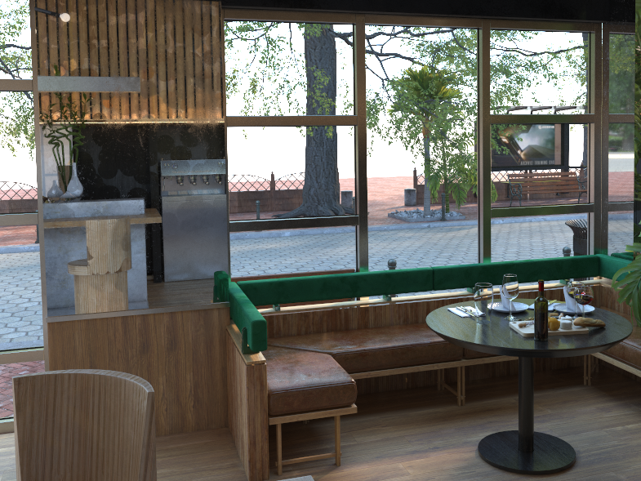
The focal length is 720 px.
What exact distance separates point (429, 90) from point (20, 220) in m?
2.85

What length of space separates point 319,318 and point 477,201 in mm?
1484

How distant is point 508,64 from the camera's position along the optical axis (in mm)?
5286

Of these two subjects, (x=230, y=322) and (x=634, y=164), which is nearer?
(x=230, y=322)

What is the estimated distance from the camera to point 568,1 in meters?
5.19

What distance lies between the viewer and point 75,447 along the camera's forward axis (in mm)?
2126

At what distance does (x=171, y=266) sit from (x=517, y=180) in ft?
8.72

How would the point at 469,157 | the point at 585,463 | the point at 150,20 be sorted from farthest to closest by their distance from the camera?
the point at 469,157 > the point at 150,20 > the point at 585,463

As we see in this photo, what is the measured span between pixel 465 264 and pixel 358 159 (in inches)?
42.8

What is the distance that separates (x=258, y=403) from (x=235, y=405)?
47 cm

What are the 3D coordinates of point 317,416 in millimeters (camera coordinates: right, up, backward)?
(-12, -932, -3938)

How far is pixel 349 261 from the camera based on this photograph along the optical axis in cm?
516

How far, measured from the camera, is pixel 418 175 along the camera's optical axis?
521cm

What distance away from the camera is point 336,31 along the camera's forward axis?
16.1ft

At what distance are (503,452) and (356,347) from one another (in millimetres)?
1065

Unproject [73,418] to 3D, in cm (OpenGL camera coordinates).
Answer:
(-69, -50, -212)

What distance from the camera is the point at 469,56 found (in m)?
5.20

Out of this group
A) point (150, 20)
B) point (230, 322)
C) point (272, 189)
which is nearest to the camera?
point (150, 20)

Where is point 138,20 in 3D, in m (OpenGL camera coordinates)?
(-1.05, 1.27, -4.17)

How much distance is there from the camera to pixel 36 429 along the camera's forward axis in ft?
6.93

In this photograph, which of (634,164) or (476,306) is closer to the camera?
(476,306)

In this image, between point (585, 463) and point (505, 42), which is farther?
point (505, 42)

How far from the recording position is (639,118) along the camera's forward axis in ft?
16.8
